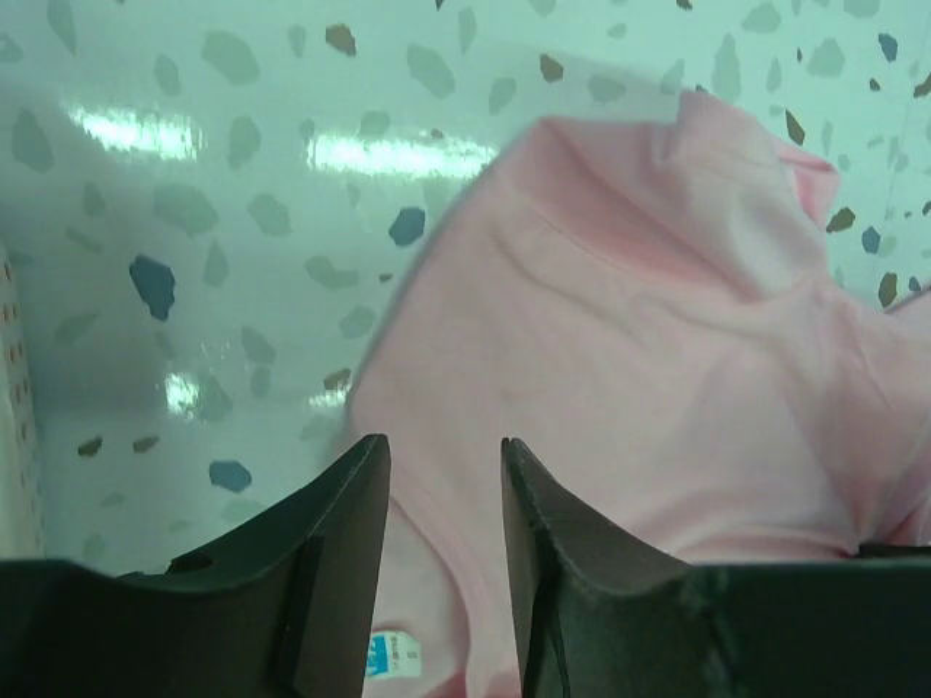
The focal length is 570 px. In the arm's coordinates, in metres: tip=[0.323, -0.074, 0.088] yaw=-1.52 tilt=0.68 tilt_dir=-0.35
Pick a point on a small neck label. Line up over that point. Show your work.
Small neck label: at (393, 650)
Spot straight below the gripper: (388, 373)
Gap right in the image ~ -0.001 m
Gap up in the image ~ -0.126 m
Image right, in the arm's axes = (cos(yaw), sin(yaw)) = (cos(-1.52), sin(-1.52)) = (0.051, -0.999)
Image up, in the arm's axes = (-sin(yaw), cos(yaw)) = (0.999, 0.051)
Move = gap right * image right + gap up * image up = -0.001 * (0.051, -0.999) + (-0.126) * (0.999, 0.051) = (-0.126, -0.005) m
Target = tip + move = (0.323, -0.074) + (-0.126, -0.005) = (0.197, -0.079) m
Distance to move = sqrt((-0.126)**2 + (-0.005)**2) = 0.126 m
Lined up before moving (within 0.02 m)? 0.126 >= 0.02, so no
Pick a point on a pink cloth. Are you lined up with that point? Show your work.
Pink cloth: at (626, 306)
Spot straight below the gripper: (388, 373)
Gap right in the image ~ 0.105 m
Gap up in the image ~ 0.023 m
Image right, in the arm's axes = (cos(yaw), sin(yaw)) = (cos(-1.52), sin(-1.52)) = (0.051, -0.999)
Image up, in the arm's axes = (-sin(yaw), cos(yaw)) = (0.999, 0.051)
Move = gap right * image right + gap up * image up = 0.105 * (0.051, -0.999) + 0.023 * (0.999, 0.051) = (0.028, -0.104) m
Target = tip + move = (0.323, -0.074) + (0.028, -0.104) = (0.351, -0.178) m
Distance to move = sqrt(0.028**2 + (-0.104)**2) = 0.108 m
Lined up (within 0.02 m)? 0.108 >= 0.02, so no
